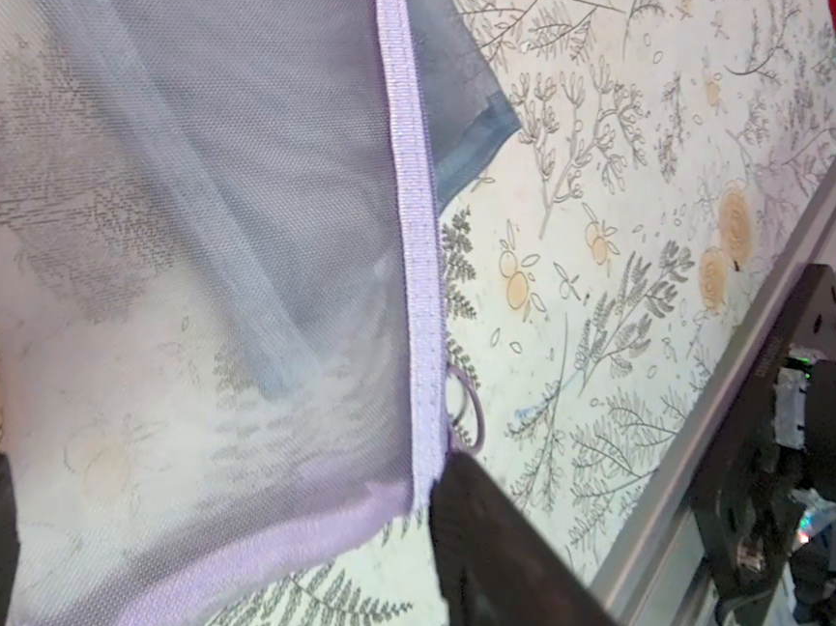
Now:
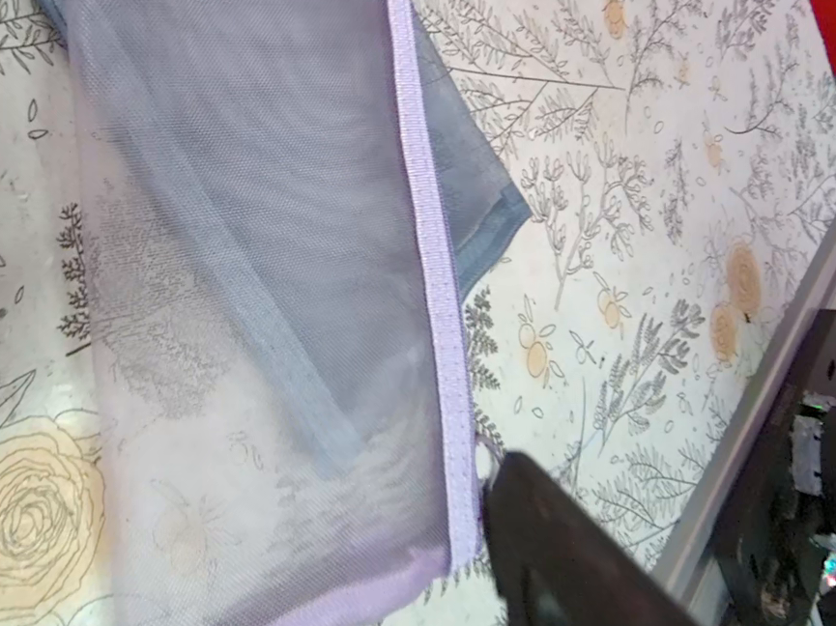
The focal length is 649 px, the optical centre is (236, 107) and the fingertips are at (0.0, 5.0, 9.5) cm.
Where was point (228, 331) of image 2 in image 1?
[164, 227]
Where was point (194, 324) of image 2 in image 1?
[124, 215]
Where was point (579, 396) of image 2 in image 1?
[560, 333]
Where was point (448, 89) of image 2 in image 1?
out of view
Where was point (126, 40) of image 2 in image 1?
out of view
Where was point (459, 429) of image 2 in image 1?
[429, 353]
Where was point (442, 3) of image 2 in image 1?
out of view
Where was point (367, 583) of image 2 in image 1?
[317, 519]
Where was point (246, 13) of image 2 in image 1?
out of view
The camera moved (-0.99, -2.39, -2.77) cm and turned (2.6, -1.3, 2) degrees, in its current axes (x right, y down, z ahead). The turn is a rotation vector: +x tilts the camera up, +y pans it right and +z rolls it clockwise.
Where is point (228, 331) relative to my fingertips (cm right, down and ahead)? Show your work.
Match in image 1: (164, 227)
Lens distortion: small, but non-square pixels can throw off triangulation
Estimated depth ≈ 17.8 cm
Right of the camera ≈ -0.2 cm
Down from the camera ≈ 5.7 cm
Offset = (right, down, depth) - fingertips = (-0.2, 5.7, 17.8) - (0.0, 5.0, 9.5) = (-0.2, 0.7, 8.3) cm
Is that point where the fingertips would close? no
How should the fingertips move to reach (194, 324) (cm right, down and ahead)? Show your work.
Match in image 1: (124, 215)
Lens distortion: small, but non-square pixels can throw off triangulation
Estimated depth ≈ 17.3 cm
Right of the camera ≈ -1.1 cm
Down from the camera ≈ 5.4 cm
Offset = (right, down, depth) - fingertips = (-1.1, 5.4, 17.3) - (0.0, 5.0, 9.5) = (-1.1, 0.4, 7.8) cm
Is that point where the fingertips would close? no
